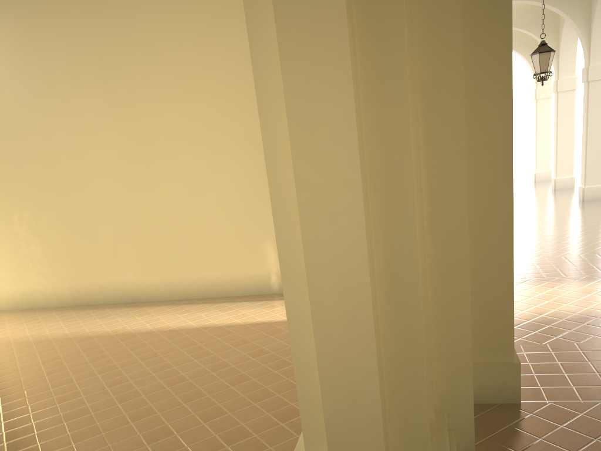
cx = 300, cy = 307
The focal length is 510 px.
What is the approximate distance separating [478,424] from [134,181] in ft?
26.3

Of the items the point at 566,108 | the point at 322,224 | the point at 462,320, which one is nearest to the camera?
the point at 322,224

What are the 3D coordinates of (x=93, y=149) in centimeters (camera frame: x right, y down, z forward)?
(-404, -308, 1001)

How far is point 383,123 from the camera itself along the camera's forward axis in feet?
9.36

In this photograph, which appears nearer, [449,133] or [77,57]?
[449,133]

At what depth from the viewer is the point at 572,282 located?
8416mm

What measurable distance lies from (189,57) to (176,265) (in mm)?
3829

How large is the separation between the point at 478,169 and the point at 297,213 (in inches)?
84.0

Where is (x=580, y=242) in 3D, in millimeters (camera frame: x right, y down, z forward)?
(6019, -1405, 11062)

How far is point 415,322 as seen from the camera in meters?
3.16

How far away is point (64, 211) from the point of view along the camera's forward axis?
34.7 feet

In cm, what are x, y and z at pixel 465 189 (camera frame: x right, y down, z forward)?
(115, -82, 358)

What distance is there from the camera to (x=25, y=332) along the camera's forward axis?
9.62 metres

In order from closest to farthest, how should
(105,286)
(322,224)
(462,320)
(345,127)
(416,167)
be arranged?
(345,127) → (322,224) → (416,167) → (462,320) → (105,286)

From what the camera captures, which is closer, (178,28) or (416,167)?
(416,167)

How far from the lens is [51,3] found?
30.6 feet

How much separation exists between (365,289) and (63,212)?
9563 mm

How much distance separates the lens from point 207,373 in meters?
6.64

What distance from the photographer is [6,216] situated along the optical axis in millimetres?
10916

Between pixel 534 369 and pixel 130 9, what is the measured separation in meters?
8.82

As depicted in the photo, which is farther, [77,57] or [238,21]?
[77,57]

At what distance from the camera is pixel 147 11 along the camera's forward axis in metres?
9.00

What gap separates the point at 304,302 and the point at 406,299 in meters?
0.64
